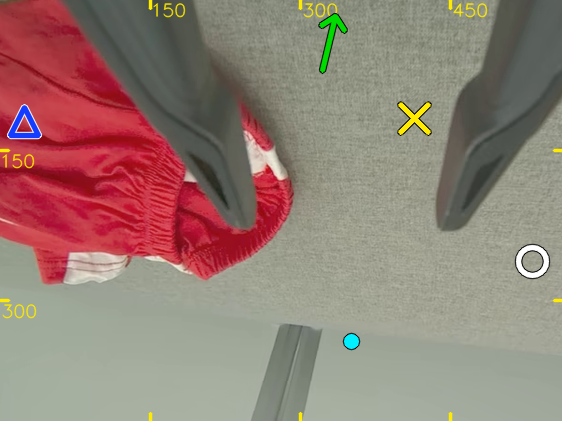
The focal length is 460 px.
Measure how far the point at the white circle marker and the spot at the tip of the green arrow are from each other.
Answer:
Around 19.0cm
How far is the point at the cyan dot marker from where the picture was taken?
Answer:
Around 71.9cm
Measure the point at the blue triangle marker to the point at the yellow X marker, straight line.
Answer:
Around 18.4cm
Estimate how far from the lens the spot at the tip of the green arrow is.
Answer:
Around 18.7cm
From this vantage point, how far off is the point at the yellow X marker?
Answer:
Around 21.0cm
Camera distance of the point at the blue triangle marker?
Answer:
Around 23.8cm
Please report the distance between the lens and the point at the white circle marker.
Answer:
Around 26.3cm
